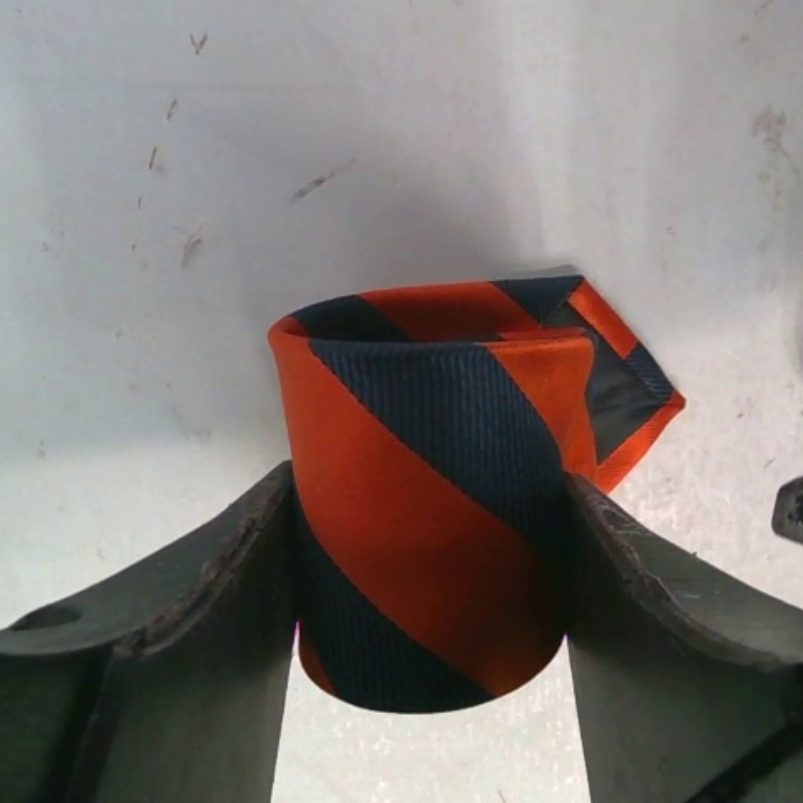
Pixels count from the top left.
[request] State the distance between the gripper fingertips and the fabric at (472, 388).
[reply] 4.6 centimeters.
